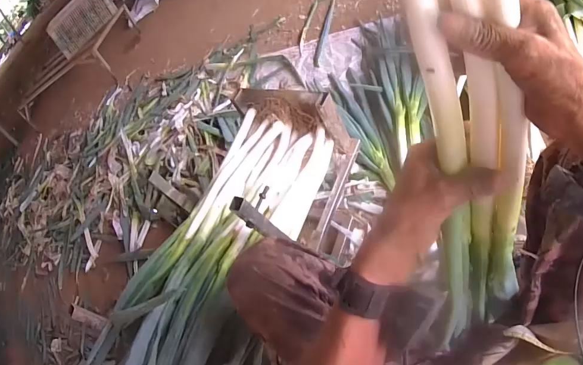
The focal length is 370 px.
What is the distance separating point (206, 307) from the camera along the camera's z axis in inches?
24.47

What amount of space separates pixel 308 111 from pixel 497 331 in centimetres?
64.1

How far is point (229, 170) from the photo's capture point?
89.0cm

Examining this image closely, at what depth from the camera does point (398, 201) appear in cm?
31.2

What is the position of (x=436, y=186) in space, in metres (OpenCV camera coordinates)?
(0.122, 0.005, 0.292)

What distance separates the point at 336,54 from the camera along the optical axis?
57.61 inches

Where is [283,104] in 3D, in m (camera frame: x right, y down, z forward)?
(-0.023, -0.190, 0.902)

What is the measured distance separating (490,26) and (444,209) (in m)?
0.158

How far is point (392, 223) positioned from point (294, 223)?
0.519 metres

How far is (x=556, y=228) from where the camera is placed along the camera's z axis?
1.175 feet

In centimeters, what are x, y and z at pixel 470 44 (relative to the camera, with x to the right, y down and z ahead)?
(11.0, -8.8, 20.0)

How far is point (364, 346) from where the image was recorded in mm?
327

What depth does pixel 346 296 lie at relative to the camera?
32.8 cm

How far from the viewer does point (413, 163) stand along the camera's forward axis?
0.317m

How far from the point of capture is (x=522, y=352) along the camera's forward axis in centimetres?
38.5
